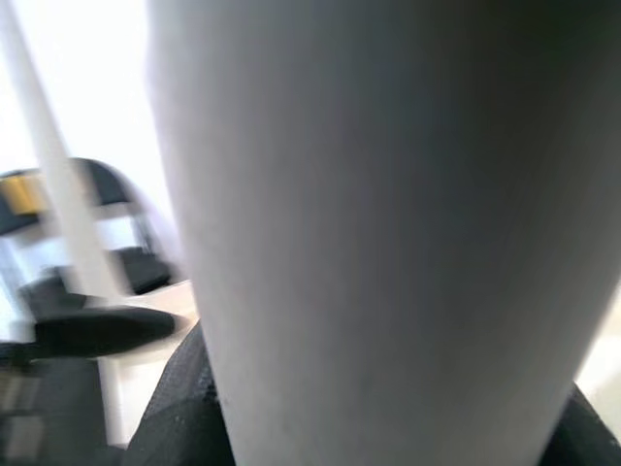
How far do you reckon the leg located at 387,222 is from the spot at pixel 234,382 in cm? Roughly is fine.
4 cm
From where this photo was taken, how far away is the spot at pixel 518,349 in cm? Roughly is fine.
5 cm
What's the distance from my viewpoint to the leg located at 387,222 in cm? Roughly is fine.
5 cm
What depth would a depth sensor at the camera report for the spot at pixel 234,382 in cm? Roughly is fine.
6 cm
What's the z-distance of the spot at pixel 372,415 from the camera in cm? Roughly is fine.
6 cm
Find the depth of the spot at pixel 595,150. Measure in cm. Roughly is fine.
5 cm
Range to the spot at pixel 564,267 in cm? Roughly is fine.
5 cm
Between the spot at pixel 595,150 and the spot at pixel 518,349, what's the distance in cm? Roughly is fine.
3 cm
